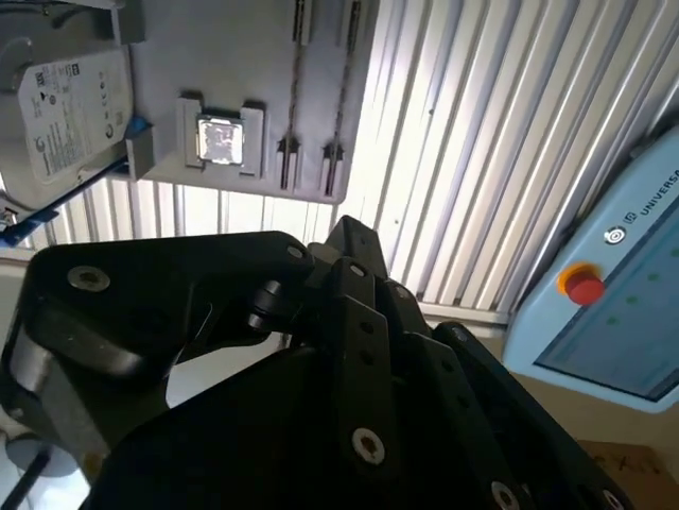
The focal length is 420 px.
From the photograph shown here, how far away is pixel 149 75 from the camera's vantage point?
307 mm

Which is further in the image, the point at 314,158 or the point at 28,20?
the point at 314,158

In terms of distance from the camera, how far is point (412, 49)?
1.003 ft

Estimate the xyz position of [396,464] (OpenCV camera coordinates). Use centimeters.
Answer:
(0.9, 3.1, 6.2)

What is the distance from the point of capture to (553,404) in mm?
498

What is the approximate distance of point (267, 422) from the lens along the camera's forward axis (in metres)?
0.068

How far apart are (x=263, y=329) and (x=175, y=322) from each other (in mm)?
40

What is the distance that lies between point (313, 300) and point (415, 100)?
0.256 meters

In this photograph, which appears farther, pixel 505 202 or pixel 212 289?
pixel 505 202

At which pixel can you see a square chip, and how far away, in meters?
[220, 139], 0.321 meters

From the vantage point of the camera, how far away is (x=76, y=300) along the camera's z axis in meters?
0.068

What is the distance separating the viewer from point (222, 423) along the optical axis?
64 mm

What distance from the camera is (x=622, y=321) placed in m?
0.403

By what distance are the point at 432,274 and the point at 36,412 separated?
0.365 meters

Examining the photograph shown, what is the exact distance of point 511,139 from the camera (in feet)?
1.117

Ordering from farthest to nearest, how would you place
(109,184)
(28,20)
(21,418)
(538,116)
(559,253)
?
(559,253)
(109,184)
(538,116)
(28,20)
(21,418)

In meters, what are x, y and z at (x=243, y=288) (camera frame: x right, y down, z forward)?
(-0.023, 0.008, 0.103)

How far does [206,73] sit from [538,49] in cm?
24.5

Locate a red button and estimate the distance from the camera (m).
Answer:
(581, 285), 0.354 m
